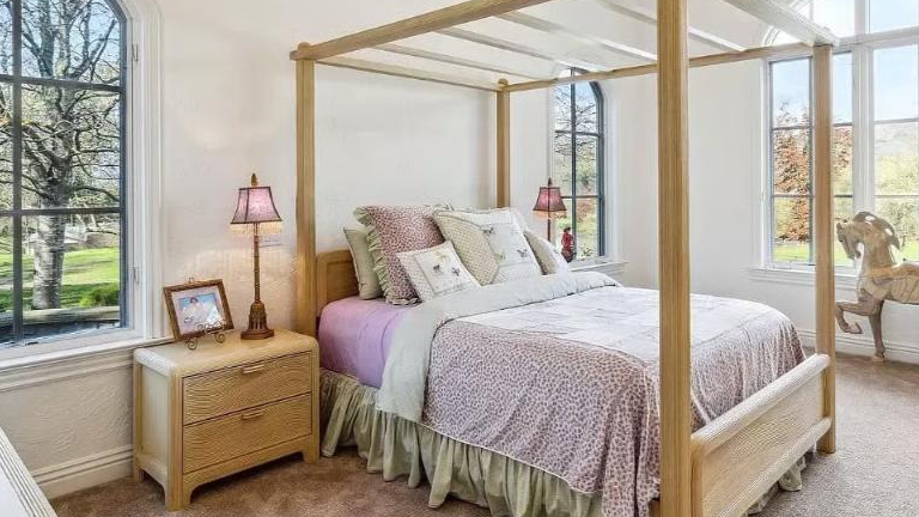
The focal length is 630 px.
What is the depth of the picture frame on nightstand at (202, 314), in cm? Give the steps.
Edges: (168, 317), (229, 304)
Real size ~ 27.6 cm
Size in pixels = sqrt((229 - 168)**2 + (317 - 304)**2) = 62 px
Distance from the camera = focal length * real size / size in pixels = 630 * 27.6 / 62 = 280.5 cm
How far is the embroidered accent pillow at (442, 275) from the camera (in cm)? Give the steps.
Edges: (397, 255), (478, 285)
Real size ~ 41.5 cm
Size in pixels = sqrt((478 - 397)**2 + (285 - 255)**2) = 86 px
Distance from the camera = focal length * real size / size in pixels = 630 * 41.5 / 86 = 304.0 cm
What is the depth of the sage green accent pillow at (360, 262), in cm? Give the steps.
Edges: (354, 224), (371, 299)
Real size ~ 39.0 cm
Size in pixels = sqrt((371 - 354)**2 + (299 - 224)**2) = 77 px
Distance from the camera = focal length * real size / size in pixels = 630 * 39.0 / 77 = 319.1 cm
